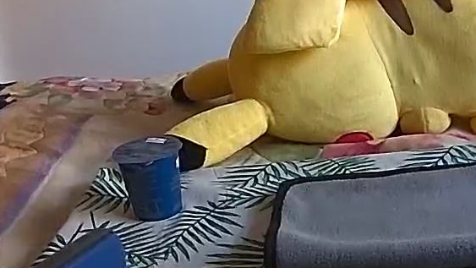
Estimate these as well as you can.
Question: Is it true that the yellow plush toy is anywhere but the right half of the image?
Answer: No.

Question: Which way should the wrist camera pan, left or right, to bring the yellow plush toy to the middle of the image?
Answer: Right.

